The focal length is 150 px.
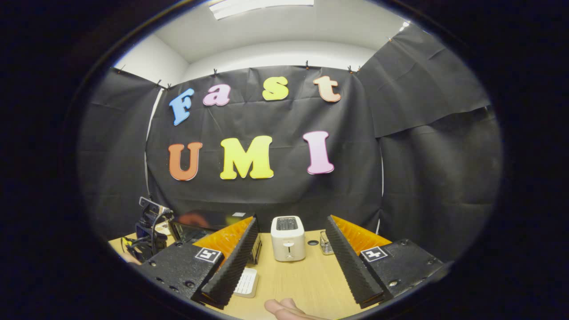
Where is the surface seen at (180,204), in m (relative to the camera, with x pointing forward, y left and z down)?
(0.798, 0.777, 0.342)

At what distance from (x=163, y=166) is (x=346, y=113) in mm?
1452

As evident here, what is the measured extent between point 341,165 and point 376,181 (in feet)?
0.99

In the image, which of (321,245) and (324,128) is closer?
(321,245)

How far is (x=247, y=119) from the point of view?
910mm

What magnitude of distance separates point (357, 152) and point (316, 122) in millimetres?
357

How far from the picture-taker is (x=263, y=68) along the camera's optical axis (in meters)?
0.94

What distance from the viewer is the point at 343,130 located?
34.73 inches

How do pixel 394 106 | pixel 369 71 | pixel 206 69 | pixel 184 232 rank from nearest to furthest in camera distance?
pixel 184 232, pixel 394 106, pixel 369 71, pixel 206 69

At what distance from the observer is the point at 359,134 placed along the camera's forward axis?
2.888 ft

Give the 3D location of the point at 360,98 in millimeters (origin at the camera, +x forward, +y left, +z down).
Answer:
(911, -588, -586)

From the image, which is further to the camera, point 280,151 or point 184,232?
point 280,151

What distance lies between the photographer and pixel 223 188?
85.2 cm

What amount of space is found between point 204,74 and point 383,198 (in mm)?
1897

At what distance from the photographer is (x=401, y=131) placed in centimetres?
62.3

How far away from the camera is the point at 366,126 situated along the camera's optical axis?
884 millimetres

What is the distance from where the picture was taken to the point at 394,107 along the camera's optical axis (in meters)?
0.64

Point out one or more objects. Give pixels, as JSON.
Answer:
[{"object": "wooden bench", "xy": [306, 280]}]
